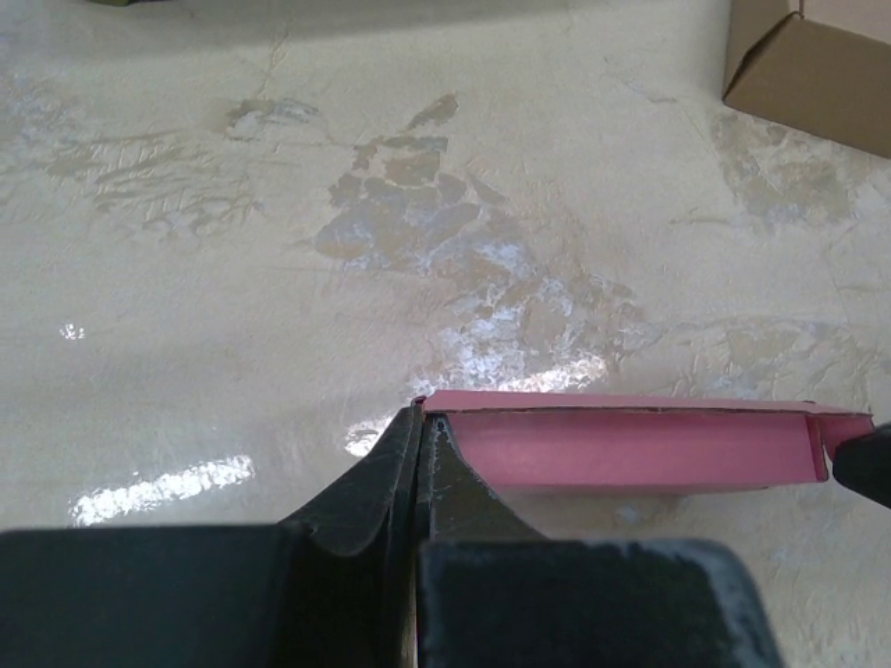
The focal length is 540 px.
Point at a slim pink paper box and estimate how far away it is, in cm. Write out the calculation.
Pixel: (524, 439)
Opposite edges: (646, 490), (649, 397)
Size in the image = √((649 - 646)² + (490 - 397)²) = 93 px
Actual size ≈ 2.8 cm
Distance from the camera = focal length · actual size / size in the image = 540 · 2.8 / 93 = 16.3 cm
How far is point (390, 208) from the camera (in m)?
0.266
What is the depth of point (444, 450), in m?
0.114
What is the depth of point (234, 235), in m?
0.251
